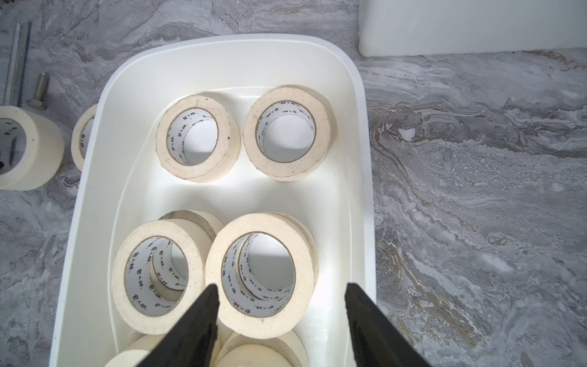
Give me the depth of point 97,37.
0.401 meters.

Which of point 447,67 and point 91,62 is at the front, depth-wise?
Point 447,67.

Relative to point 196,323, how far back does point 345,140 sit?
0.189 meters.

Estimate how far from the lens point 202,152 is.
0.330 meters.

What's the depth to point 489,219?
0.259 meters.

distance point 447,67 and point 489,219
0.205 meters.

